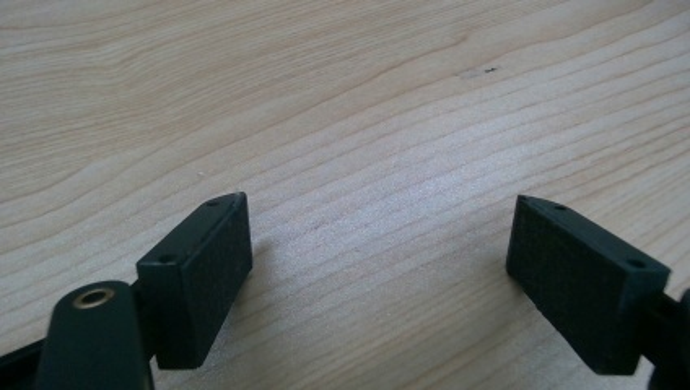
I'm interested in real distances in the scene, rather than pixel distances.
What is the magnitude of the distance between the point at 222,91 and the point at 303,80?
0.106ft

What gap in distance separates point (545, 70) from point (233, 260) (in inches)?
5.59

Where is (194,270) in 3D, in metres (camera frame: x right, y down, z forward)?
(-0.027, 0.013, 0.062)

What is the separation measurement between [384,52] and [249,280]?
0.106 metres

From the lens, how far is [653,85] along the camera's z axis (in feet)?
0.461

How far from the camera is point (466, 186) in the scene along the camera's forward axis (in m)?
0.120

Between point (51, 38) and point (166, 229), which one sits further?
point (51, 38)

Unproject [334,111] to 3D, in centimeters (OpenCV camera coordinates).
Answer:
(-0.4, -3.2, 13.4)

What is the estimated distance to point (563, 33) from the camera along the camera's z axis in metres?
0.155

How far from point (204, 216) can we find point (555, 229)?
0.074 meters

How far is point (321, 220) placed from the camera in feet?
0.375

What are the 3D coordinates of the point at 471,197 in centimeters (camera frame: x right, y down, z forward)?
(4.2, 0.1, 11.8)

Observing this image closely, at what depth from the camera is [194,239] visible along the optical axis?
6.7 centimetres

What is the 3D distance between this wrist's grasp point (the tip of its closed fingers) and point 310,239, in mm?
22

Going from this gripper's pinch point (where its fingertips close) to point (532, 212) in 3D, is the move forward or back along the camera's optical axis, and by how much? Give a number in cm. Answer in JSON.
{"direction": "back", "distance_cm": 3.4}

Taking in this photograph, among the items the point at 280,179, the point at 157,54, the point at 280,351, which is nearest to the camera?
the point at 280,351

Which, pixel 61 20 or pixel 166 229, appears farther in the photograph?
pixel 61 20

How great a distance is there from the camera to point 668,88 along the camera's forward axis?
140 mm

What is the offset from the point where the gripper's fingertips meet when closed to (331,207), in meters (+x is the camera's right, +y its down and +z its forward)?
(-0.014, -0.004, 0.003)

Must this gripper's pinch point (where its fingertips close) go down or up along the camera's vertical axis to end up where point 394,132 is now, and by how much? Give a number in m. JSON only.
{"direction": "up", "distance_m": 0.031}

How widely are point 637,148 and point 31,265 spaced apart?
0.206 meters

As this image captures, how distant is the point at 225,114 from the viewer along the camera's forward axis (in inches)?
5.26

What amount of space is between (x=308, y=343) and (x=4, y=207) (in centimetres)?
11.0

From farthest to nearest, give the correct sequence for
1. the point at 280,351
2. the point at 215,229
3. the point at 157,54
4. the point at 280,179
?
1. the point at 157,54
2. the point at 280,179
3. the point at 280,351
4. the point at 215,229

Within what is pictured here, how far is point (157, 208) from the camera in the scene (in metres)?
0.116

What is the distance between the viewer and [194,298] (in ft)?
0.204
